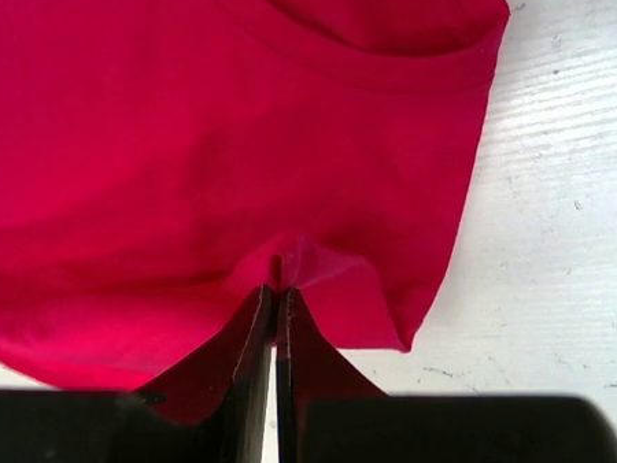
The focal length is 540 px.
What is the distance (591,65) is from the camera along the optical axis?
0.644 feet

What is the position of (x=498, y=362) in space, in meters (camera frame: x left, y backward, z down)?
(-0.097, -0.273, 0.067)

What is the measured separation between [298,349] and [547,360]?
21.2cm

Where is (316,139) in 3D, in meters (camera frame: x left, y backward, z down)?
(-0.003, -0.232, -0.040)

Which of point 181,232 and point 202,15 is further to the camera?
point 181,232

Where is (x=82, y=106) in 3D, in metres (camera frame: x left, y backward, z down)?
(0.107, -0.252, -0.059)

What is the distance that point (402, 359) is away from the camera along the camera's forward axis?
287mm

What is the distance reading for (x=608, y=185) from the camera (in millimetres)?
216

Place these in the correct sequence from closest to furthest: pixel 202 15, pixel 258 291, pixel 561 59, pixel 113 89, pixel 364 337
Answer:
pixel 258 291 → pixel 561 59 → pixel 202 15 → pixel 113 89 → pixel 364 337

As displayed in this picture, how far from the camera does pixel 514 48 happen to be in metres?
0.200

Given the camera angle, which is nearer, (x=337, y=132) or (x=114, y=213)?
(x=337, y=132)

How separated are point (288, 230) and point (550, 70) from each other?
128 mm

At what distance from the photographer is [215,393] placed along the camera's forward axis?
0.248 feet

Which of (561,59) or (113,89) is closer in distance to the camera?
(561,59)

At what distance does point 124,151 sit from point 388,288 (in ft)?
0.469

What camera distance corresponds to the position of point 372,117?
221mm

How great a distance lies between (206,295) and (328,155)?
103mm

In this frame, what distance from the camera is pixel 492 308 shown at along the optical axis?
25.8 centimetres

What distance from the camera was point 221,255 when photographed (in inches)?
10.76

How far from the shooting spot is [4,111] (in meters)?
0.264

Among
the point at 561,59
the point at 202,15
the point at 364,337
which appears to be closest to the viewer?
the point at 561,59

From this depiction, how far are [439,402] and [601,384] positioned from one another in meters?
0.277

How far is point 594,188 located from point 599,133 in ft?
0.077
